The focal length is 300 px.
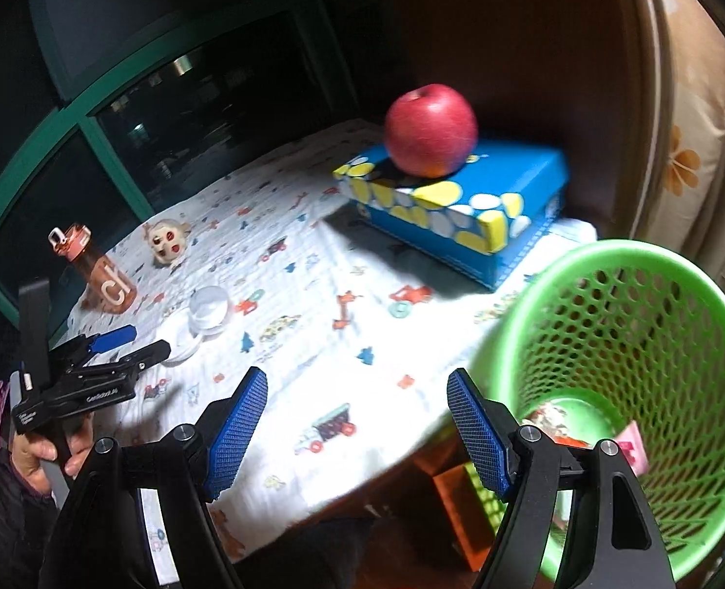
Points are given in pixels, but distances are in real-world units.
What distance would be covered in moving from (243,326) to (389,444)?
8.95 inches

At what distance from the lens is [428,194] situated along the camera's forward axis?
0.788 feet

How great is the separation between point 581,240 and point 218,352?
0.420m

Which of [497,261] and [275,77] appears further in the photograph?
[275,77]

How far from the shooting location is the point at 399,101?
227 mm

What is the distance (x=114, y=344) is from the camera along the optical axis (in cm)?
23.8

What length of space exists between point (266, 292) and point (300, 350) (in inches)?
4.50

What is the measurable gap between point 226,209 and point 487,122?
545 mm

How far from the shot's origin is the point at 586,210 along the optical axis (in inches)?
9.87

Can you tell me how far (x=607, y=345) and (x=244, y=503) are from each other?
0.393 metres

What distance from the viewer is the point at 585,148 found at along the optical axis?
0.209 meters

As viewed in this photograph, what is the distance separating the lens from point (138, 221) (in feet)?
2.004

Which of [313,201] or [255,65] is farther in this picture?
[255,65]

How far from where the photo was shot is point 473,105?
297mm

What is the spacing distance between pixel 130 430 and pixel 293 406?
25.8 centimetres

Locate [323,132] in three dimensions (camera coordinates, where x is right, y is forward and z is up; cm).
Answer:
(-10.2, 70.7, 42.6)

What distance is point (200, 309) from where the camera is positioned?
34.0 cm

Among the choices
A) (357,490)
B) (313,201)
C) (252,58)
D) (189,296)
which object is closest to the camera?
(357,490)

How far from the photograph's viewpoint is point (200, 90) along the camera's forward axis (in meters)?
0.533

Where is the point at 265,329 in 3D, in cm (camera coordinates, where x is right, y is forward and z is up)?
(-10.9, 32.5, -3.9)

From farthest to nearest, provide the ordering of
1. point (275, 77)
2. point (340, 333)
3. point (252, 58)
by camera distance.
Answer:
1. point (275, 77)
2. point (252, 58)
3. point (340, 333)

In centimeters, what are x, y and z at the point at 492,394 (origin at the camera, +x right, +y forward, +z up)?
(7.3, 15.1, -5.6)

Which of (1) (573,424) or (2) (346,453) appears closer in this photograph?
(2) (346,453)
